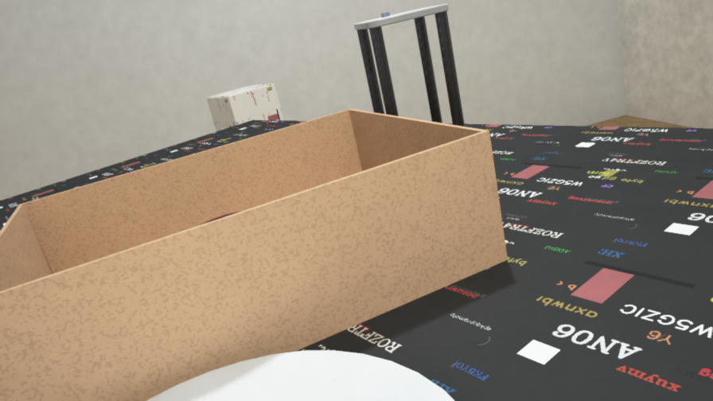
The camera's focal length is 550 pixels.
(1) Work out how far the spot at (450, 211) is from the camera's viewpoint. Give it in centimeters. Format: JSON
Solution: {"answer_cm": 45.6}
(2) How far off is the spot at (186, 313) from whoever took this picture, in centimeters? Format: JSON
Solution: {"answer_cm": 38.6}
(3) which is nearer, the spot at (140, 317) or the spot at (128, 186)
Format: JSON
Solution: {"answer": "spot at (140, 317)"}
(4) How far away from the viewer does the spot at (534, 360) sit, in centimeters? Format: JSON
Solution: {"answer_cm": 35.6}
